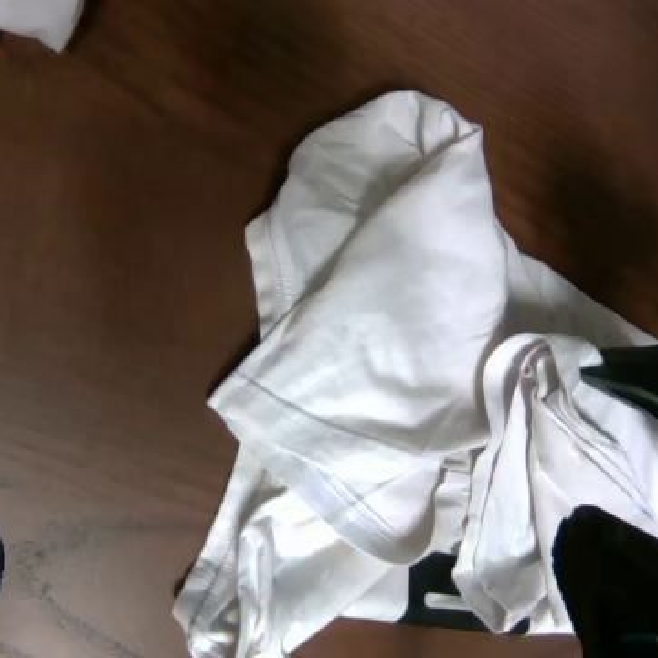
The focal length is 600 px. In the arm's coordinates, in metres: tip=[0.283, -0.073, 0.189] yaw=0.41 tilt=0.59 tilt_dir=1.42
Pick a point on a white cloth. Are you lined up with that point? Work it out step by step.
White cloth: at (428, 435)
Going straight down, the gripper lands at: (136, 414)
Error right in the image ≈ 0.146 m
Error up in the image ≈ -0.011 m
Image right, in the arm's axes = (cos(yaw), sin(yaw)) = (cos(0.41), sin(0.41)) = (0.917, 0.399)
Image up, in the arm's axes = (-sin(yaw), cos(yaw)) = (-0.399, 0.917)
Move = error right * image right + error up * image up = 0.146 * (0.917, 0.399) + (-0.011) * (-0.399, 0.917) = (0.138, 0.048) m
New position = tip + move = (0.283, -0.073) + (0.138, 0.048) = (0.421, -0.025) m
Length of the move = sqrt(0.138^2 + 0.048^2) = 0.146 m
Lined up (within 0.02 m)? 0.146 >= 0.02, so no
